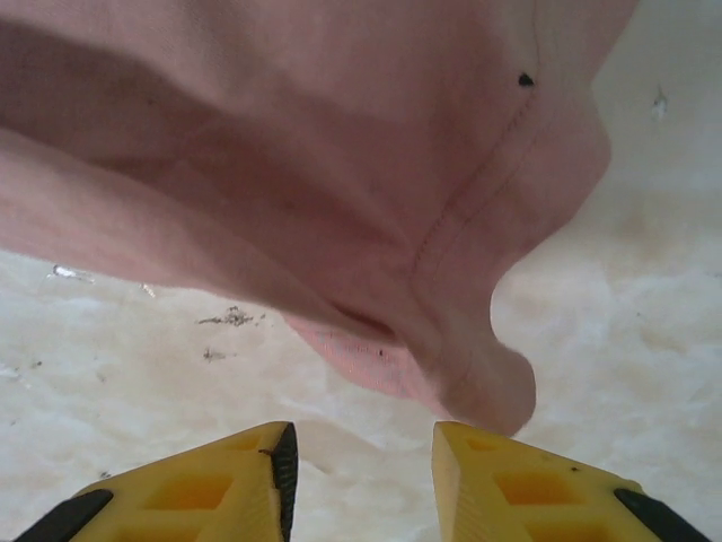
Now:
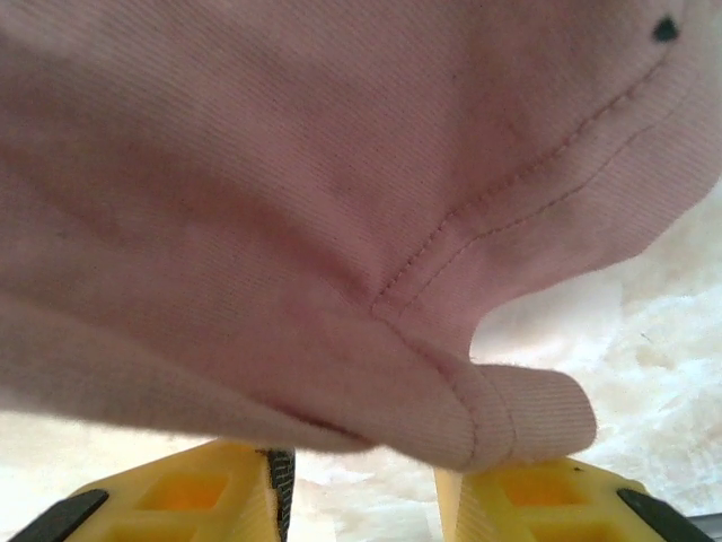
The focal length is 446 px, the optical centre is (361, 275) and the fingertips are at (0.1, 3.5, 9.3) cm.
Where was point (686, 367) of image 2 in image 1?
[699, 352]
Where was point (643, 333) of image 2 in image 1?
[639, 313]
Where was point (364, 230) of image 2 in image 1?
[394, 219]
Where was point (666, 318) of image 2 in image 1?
[656, 299]
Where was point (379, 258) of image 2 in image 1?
[408, 237]
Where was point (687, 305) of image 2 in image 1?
[672, 286]
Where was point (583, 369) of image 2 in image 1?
[592, 347]
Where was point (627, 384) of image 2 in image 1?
[642, 367]
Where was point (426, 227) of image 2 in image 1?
[432, 216]
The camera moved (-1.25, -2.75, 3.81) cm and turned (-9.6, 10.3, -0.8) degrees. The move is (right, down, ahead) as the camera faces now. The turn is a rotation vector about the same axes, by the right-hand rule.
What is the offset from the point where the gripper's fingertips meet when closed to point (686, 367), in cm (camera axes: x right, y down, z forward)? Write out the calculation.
In image 1: (699, 352)
Lens distortion: small
Corrected for the turn = (699, 352) rotated by (9.6, -10.3, 0.8) degrees = (583, 276)
Disparity in x = 583 - 686 = -103 px
Pixels from centre = 583 - 361 = 222 px
Depth = (focal length * move right - pixels from centre * move ahead) / disparity = (446 * (-1.25) - 222 * 3.81) / (-103) = (-557.5 - 845.82) / (-103) = -1403.32 / (-103) = 13.6 cm
Right of the camera ~ 10.1 cm
Down from the camera ~ 2.8 cm
Offset = (right, down, depth) - fingertips = (10.1, 2.8, 13.6) - (0.1, 3.5, 9.3) = (10.0, -0.7, 4.3) cm
Would closing now pinch that exact spot? no
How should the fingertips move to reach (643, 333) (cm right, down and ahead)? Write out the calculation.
In image 1: (639, 313)
Lens distortion: small
Corrected for the turn = (639, 313) rotated by (9.6, -10.3, 0.8) degrees = (538, 241)
Disparity in x = 538 - 643 = -105 px
Pixels from centre = 538 - 361 = 177 px
Depth = (focal length * move right - pixels from centre * move ahead) / disparity = (446 * (-1.25) - 177 * 3.81) / (-105) = (-557.5 - 674.37) / (-105) = -1231.87 / (-105) = 11.7 cm
Right of the camera = (x - centre x) * depth / focal length = (643 - 361) * 11.7 / 446 = 7.4 cm
Down from the camera = (y - centre y) * depth / focal length = (333 - 275) * 11.7 / 446 = 1.5 cm
Offset = (right, down, depth) - fingertips = (7.4, 1.5, 11.7) - (0.1, 3.5, 9.3) = (7.3, -2.0, 2.4) cm
Would closing now pinch that exact spot? no
